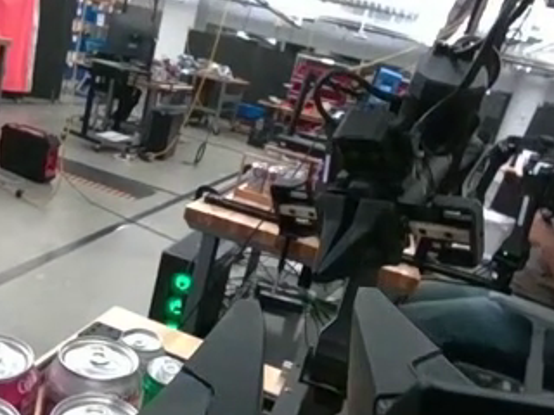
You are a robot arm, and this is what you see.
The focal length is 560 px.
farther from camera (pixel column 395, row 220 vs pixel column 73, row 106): pixel column 73, row 106
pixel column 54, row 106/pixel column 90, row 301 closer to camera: pixel column 90, row 301
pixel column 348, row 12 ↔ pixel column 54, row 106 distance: 308 centimetres
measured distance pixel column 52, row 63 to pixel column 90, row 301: 360 centimetres
